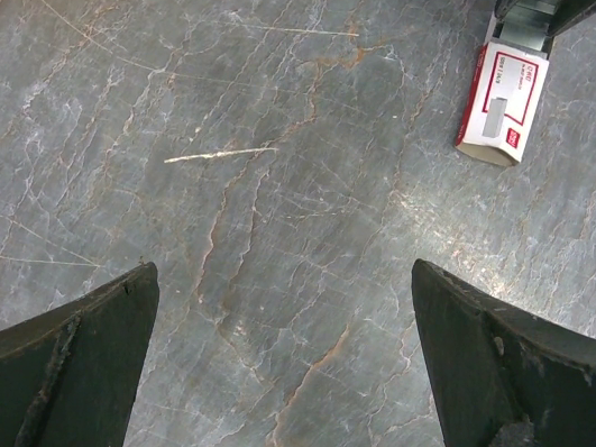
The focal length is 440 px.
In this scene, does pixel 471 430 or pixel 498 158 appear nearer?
pixel 471 430

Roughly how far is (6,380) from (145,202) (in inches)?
8.10

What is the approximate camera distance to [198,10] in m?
0.28

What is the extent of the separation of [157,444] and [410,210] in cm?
20.5

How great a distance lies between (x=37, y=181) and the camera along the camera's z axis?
266 mm

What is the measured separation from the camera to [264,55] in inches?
10.81

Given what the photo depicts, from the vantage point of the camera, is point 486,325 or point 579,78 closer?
point 486,325

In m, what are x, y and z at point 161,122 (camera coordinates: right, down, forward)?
(-0.085, -0.062, 0.270)

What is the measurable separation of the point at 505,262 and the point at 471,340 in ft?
0.62

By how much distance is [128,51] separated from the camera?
0.895 feet

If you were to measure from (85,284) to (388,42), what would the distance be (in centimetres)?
24.0

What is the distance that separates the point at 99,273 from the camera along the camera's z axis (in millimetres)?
263

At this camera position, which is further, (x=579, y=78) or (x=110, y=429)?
(x=579, y=78)

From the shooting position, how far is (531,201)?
27.2cm

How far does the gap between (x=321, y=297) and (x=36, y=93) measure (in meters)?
0.22

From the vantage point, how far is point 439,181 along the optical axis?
271mm

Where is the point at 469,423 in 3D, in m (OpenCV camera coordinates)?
(0.040, 0.047, 0.103)

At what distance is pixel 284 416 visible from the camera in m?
0.26

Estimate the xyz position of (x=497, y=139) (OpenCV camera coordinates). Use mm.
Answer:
(116, -49, 257)

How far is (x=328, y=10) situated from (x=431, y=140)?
0.10 m

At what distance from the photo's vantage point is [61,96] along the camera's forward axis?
10.63 inches
